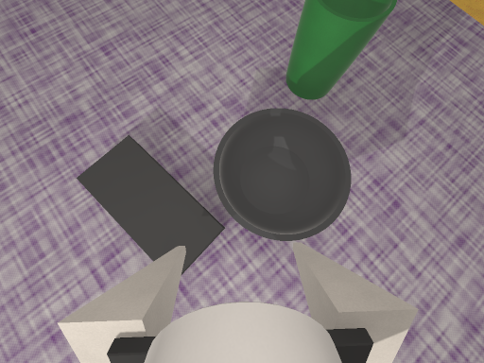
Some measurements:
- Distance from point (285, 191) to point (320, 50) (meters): 0.119m
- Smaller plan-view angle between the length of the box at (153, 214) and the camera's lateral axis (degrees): 43°
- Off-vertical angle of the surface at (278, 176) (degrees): 90°
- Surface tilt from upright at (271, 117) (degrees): 9°
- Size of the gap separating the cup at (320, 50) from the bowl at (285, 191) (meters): 0.040m
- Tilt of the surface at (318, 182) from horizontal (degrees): 41°
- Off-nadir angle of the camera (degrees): 14°
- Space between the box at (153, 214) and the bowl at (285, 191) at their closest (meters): 0.011m
